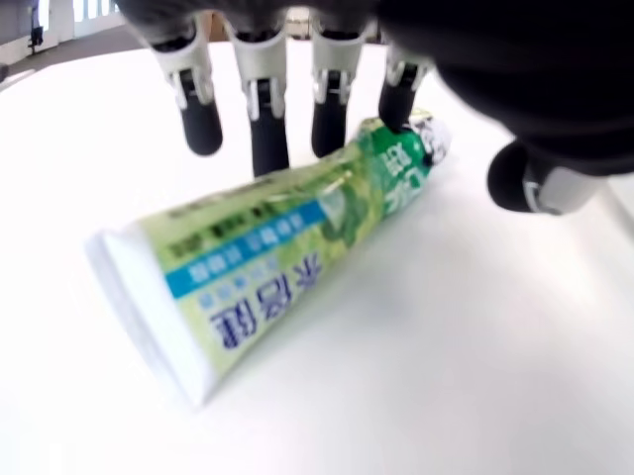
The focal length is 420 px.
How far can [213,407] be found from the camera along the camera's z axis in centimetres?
11.8

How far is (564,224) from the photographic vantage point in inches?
7.98

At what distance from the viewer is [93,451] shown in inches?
3.89

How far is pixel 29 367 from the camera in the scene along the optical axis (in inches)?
4.73

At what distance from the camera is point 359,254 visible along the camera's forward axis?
0.18 m

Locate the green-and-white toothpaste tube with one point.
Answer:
(287, 237)

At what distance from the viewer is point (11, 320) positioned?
13.7 cm
